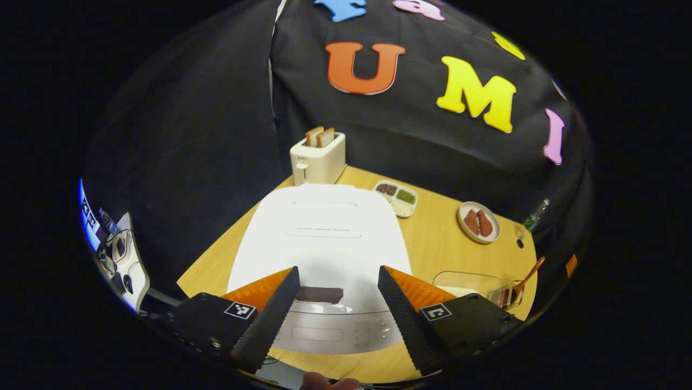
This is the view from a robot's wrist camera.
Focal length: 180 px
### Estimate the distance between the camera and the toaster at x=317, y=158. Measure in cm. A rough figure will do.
42 cm.

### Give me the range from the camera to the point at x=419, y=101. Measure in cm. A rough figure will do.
48 cm.

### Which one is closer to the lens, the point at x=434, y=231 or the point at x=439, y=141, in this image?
That's the point at x=434, y=231.

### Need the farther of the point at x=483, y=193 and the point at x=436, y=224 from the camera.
Looks like the point at x=483, y=193.

